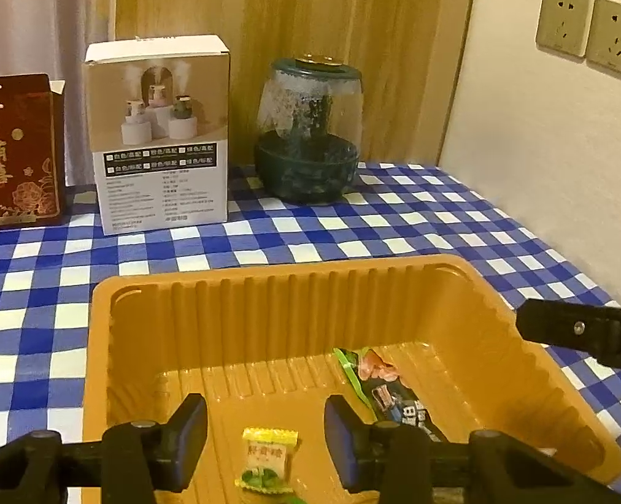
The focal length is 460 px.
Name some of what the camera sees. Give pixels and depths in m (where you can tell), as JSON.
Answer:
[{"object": "white carton", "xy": [160, 132], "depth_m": 0.403}, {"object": "red box", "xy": [6, 151], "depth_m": 0.372}, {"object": "orange tray", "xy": [132, 335], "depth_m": 0.267}, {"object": "glass jar", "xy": [308, 132]}]

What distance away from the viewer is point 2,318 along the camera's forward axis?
0.996 feet

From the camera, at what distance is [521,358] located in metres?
0.27

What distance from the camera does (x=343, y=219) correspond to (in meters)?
0.52

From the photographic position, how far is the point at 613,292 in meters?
0.47

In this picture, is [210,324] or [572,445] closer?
[572,445]

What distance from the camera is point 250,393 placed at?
0.952 ft

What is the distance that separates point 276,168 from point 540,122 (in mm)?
361

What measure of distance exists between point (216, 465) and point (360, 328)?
5.76 inches

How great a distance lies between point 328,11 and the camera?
0.54 m

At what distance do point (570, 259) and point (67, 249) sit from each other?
0.59 metres

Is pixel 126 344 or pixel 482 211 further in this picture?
pixel 482 211

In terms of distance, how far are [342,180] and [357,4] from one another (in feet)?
0.82

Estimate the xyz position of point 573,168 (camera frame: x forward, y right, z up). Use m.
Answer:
(0.509, 0.336, 0.111)

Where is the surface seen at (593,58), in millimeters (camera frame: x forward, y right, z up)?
(445, 349, 242)

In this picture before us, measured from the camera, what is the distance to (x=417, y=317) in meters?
0.35

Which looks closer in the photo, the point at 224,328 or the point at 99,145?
the point at 224,328

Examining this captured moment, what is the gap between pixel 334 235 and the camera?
48.8cm
